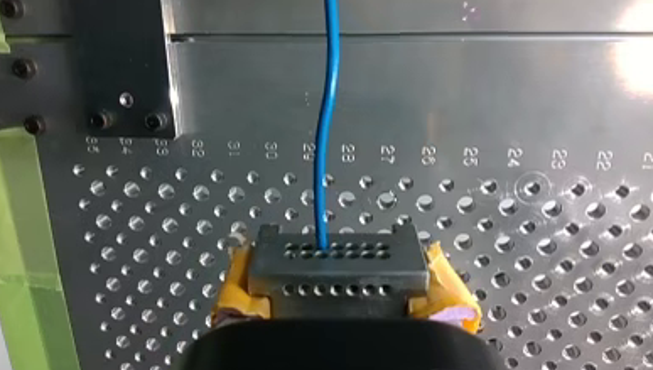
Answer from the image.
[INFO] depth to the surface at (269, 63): 25 centimeters
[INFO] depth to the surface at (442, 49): 23 centimeters
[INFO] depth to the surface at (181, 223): 28 centimeters
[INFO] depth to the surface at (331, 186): 26 centimeters
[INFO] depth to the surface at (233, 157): 27 centimeters
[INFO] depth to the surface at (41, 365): 33 centimeters
